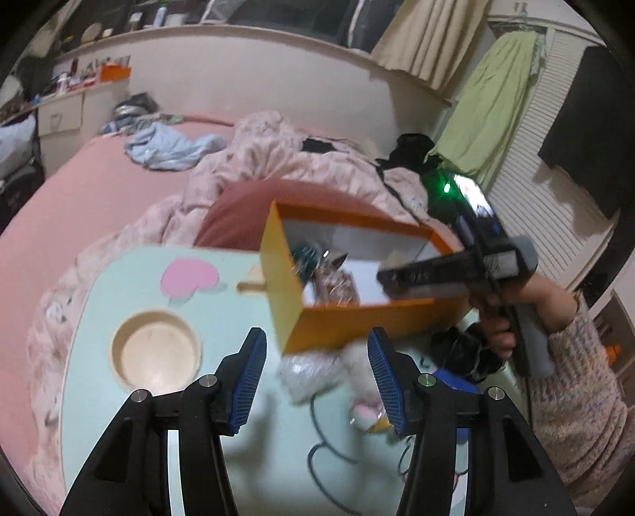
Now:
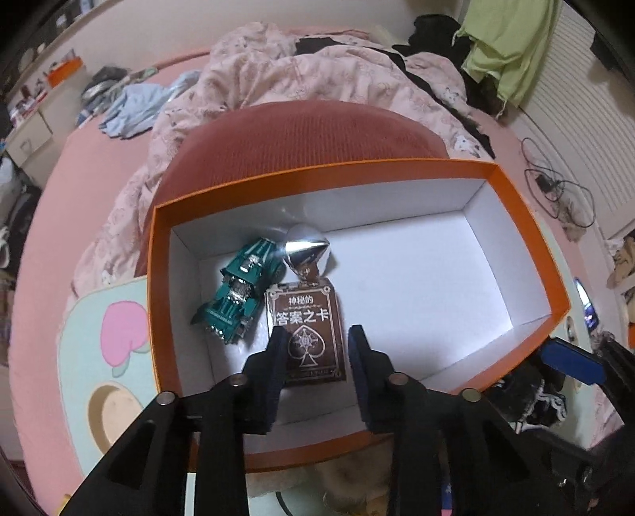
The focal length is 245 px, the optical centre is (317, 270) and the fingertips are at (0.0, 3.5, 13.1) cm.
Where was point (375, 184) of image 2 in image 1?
[375, 233]
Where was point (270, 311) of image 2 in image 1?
[317, 279]
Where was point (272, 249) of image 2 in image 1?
[314, 253]
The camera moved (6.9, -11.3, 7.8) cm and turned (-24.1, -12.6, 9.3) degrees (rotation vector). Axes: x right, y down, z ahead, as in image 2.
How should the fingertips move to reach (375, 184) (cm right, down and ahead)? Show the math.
Match in image 1: (375, 233)
Lens distortion: small
Without the rotation = (375, 233) rotated by (24.1, 12.6, -9.3) degrees = (436, 85)
Disparity in y = 85 - 184 = -99 px
Pixels from centre = 85 - 270 = -185 px
Depth = (focal length * move down - pixels from centre * move ahead) / disparity = (245 * (-11.3) - (-185) * 7.8) / (-99) = (-2768.5 - (-1443)) / (-99) = -1325.5 / (-99) = 13.4 cm
Right of the camera: about 3.4 cm
Down from the camera: about -5.0 cm
From the fingertips = (right, down, depth) - fingertips = (3.4, -5.0, 13.4) - (0.0, 3.5, 13.1) = (3.4, -8.5, 0.3) cm
Between the fingers? no
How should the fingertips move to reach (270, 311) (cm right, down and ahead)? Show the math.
Match in image 1: (317, 279)
Lens distortion: small
Without the rotation = (317, 279) rotated by (24.1, 12.6, -9.3) degrees = (367, 165)
Disparity in y = 165 - 311 = -146 px
Pixels from centre = 165 - 270 = -105 px
Depth = (focal length * move down - pixels from centre * move ahead) / disparity = (245 * (-11.3) - (-105) * 7.8) / (-146) = (-2768.5 - (-819)) / (-146) = -1949.5 / (-146) = 13.4 cm
Right of the camera = (x - centre x) * depth / focal length = (270 - 317) * 13.4 / 245 = -2.6 cm
Down from the camera = (y - centre y) * depth / focal length = (311 - 270) * 13.4 / 245 = 2.2 cm
From the fingertips = (right, down, depth) - fingertips = (-2.6, 2.2, 13.4) - (0.0, 3.5, 13.1) = (-2.6, -1.3, 0.3) cm
Between the fingers? maybe
